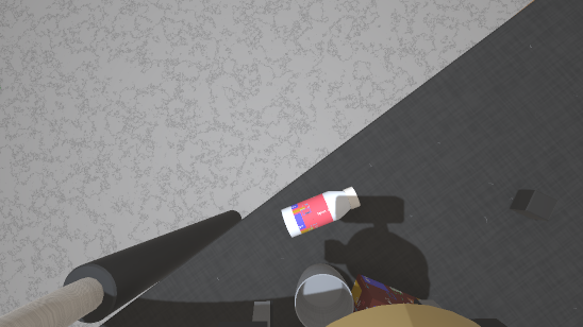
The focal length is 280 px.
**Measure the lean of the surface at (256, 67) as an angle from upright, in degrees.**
90 deg

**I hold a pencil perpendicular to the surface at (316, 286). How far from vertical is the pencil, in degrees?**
0 deg

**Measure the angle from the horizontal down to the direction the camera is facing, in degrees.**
85 deg

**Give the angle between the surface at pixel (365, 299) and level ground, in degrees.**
90 deg

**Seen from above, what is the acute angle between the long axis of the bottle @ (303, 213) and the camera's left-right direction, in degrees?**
22 deg

